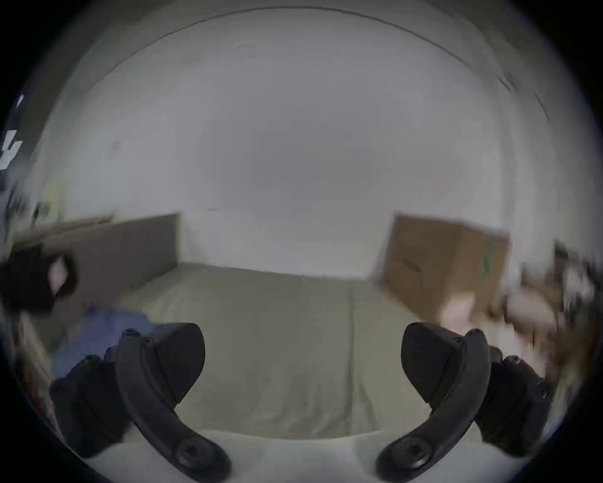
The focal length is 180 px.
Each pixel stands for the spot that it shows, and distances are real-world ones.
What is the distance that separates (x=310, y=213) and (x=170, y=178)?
1121 mm

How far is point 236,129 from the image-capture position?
3.295 ft

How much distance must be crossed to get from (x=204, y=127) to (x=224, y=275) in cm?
107.7

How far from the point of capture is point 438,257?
678 millimetres

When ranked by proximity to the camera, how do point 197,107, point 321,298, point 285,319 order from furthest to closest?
point 197,107 > point 321,298 > point 285,319

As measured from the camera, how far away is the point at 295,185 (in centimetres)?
106.7

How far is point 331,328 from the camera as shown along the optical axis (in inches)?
24.16

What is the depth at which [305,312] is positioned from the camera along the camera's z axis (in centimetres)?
72.7

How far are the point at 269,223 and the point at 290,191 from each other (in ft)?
0.78

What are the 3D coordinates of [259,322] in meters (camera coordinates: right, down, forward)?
(-0.163, 0.318, 0.645)

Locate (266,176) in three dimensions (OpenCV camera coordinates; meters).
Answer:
(-0.222, -0.411, 1.063)

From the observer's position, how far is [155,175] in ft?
3.56

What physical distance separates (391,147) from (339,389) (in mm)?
1276

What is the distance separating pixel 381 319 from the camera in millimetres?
647

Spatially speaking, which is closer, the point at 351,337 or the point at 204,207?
the point at 351,337

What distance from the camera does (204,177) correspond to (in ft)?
3.54

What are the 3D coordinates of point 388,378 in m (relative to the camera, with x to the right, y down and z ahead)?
(0.240, 0.377, 0.360)

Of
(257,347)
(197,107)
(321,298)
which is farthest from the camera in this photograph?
(197,107)

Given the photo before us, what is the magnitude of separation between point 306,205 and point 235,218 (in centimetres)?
47.5

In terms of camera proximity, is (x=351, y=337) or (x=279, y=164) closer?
(x=351, y=337)

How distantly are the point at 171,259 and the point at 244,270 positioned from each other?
1.684 feet

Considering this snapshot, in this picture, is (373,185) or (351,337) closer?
(351,337)

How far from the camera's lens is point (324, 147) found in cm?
100.6
